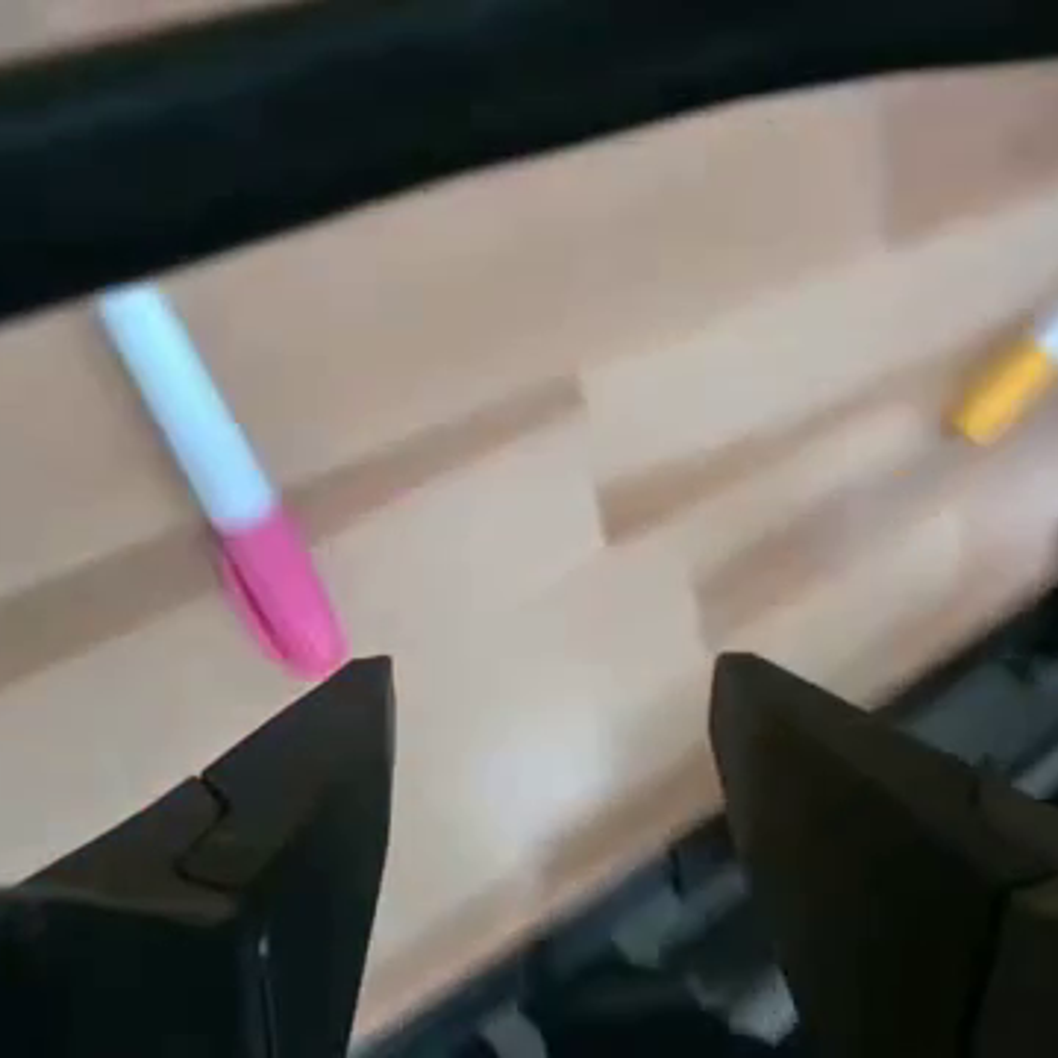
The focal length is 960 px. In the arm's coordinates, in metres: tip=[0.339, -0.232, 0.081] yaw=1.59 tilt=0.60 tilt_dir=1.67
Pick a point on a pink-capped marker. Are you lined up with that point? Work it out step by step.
Pink-capped marker: pixel (221, 486)
Spot straight below the gripper: (287, 534)
Error right in the image ≈ -0.012 m
Error up in the image ≈ 0.011 m
Image right, in the arm's axes = (cos(yaw), sin(yaw)) = (cos(1.59), sin(1.59)) = (-0.019, 1.000)
Image up, in the arm's axes = (-sin(yaw), cos(yaw)) = (-1.000, -0.019)
Move = error right × image right + error up × image up = -0.012 × (-0.019, 1.000) + 0.011 × (-1.000, -0.019) = (-0.011, -0.012) m
New position = tip + move = (0.339, -0.232) + (-0.011, -0.012) = (0.328, -0.244) m
Distance to move = √((-0.011)² + (-0.012)²) = 0.016 m
Lined up (within 0.02 m)? 0.016 < 0.02, so yes
